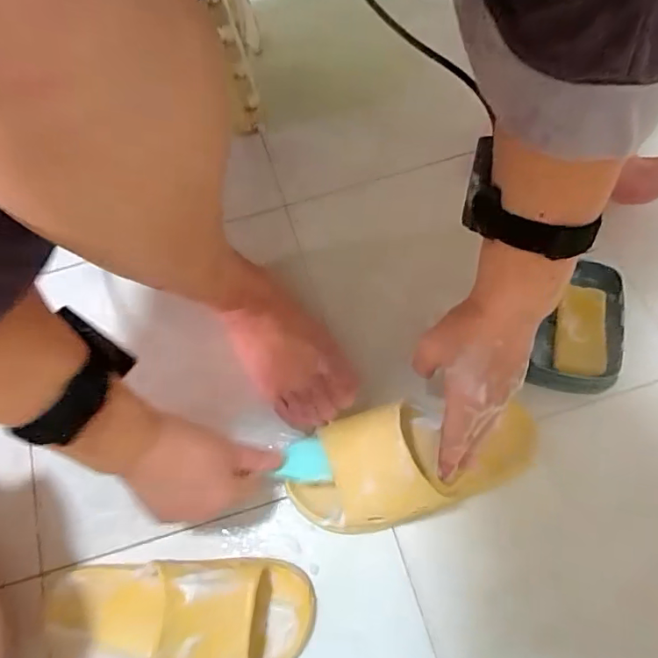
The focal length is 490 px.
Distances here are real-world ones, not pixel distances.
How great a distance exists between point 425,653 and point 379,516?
12.4 centimetres

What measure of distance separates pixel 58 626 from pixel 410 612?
12.08 inches

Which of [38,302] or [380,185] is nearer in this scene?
[38,302]

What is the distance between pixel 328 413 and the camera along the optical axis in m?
0.445

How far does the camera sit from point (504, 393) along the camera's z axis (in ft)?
1.332

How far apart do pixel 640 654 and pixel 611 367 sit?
0.824 ft

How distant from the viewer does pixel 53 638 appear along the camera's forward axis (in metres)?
0.397

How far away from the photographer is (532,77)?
0.280 meters

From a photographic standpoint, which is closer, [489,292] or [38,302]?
[38,302]

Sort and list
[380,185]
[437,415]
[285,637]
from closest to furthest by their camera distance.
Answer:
[285,637] → [437,415] → [380,185]

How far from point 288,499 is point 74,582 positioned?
204 millimetres

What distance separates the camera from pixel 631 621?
42.0 centimetres

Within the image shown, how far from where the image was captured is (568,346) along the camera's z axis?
19.05 inches

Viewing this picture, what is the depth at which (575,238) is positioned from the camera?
332 millimetres

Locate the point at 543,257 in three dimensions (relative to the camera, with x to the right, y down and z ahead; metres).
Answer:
(0.140, -0.046, 0.326)

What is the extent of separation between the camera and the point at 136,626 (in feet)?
1.360

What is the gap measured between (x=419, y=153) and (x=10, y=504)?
677 mm

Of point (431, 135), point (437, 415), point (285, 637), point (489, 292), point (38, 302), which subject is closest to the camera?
point (38, 302)

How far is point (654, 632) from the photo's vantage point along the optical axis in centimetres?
41.7

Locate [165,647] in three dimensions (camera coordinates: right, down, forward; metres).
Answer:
(-0.124, 0.242, 0.356)

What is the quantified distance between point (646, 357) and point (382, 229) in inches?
13.36

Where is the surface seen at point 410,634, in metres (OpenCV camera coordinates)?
(0.072, 0.271, 0.421)
